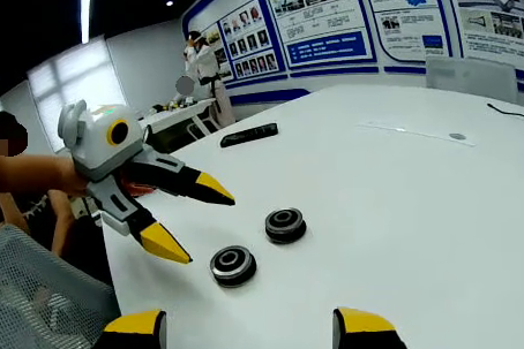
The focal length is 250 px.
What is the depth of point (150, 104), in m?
3.692
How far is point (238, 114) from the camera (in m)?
3.742
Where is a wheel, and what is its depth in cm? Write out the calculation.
Pixel: (232, 264)
Edges: (214, 275), (253, 256)
Apparent span = sqrt((253 - 214)**2 + (275 - 256)**2) = 43 px
Actual span ~ 4.1 cm
Distance from the camera = focal length * actual span / apparent span = 250 * 4.1 / 43 = 23.8 cm
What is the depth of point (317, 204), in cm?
30.2
